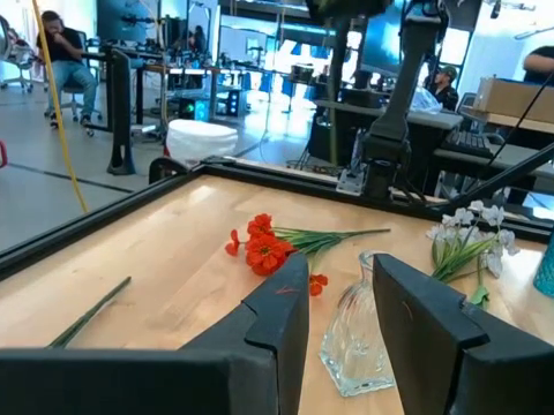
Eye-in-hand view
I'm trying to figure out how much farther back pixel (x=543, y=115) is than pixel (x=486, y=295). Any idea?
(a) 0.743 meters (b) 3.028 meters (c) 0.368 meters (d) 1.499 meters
(d) 1.499 meters
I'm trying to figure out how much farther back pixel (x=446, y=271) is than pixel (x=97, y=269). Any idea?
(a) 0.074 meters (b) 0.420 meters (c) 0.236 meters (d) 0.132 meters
(a) 0.074 meters
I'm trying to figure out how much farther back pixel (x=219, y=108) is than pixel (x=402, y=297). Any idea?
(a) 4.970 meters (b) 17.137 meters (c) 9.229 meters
(a) 4.970 meters
